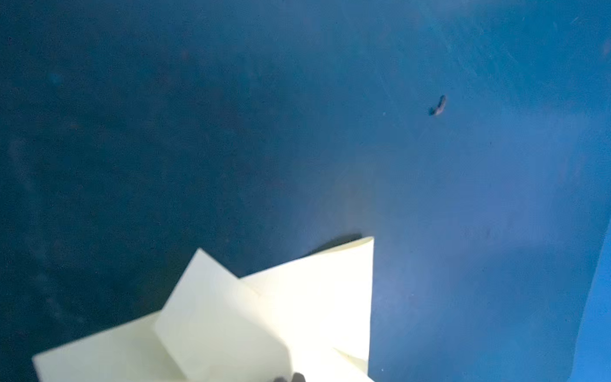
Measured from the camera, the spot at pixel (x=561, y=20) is 0.196 m away.
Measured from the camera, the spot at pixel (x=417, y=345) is 0.144 m away.
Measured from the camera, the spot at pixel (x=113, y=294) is 0.060 m away.
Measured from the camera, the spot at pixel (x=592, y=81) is 0.257 m away.
